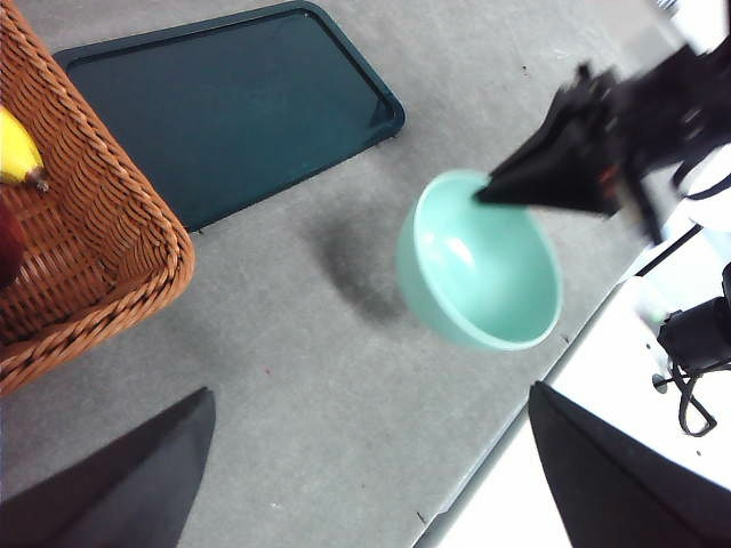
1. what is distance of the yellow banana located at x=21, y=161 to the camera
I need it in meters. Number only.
0.289
